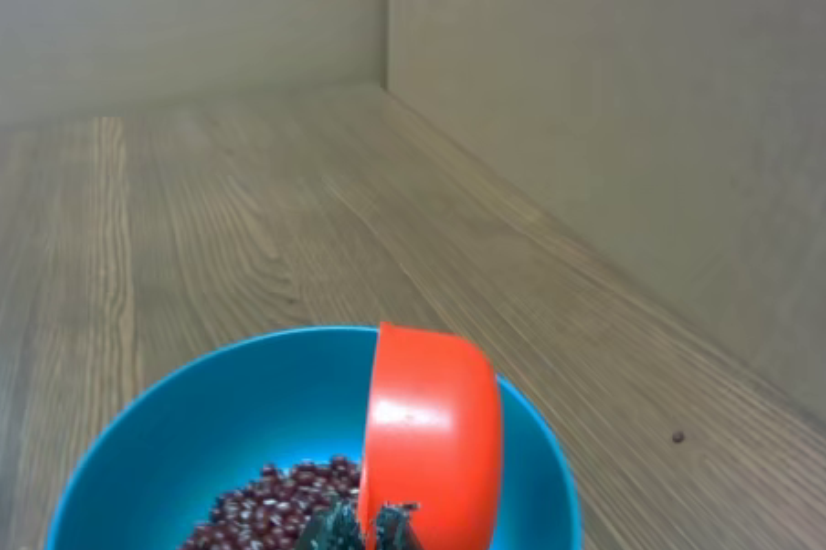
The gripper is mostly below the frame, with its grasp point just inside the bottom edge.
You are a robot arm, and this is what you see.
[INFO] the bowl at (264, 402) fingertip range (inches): 7.1
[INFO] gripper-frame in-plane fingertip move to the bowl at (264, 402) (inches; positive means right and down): [-2.0, 2.8]
